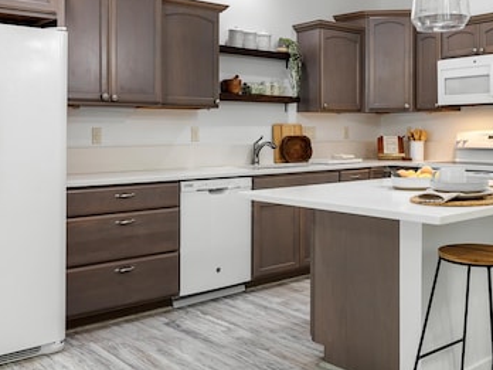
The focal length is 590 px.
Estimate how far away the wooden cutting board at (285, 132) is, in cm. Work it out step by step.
Edges: (281, 123), (281, 163)
True span ≈ 34.9 cm
Span in pixels = 163 - 123 = 40 px
Distance = focal length × true span / span in pixels = 590 × 34.9 / 40 = 514.8 cm
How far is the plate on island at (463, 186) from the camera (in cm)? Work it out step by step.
Edges: (431, 186), (488, 186)
True span ≈ 23.9 cm
Span in pixels = 488 - 431 = 57 px
Distance = focal length × true span / span in pixels = 590 × 23.9 / 57 = 247.4 cm
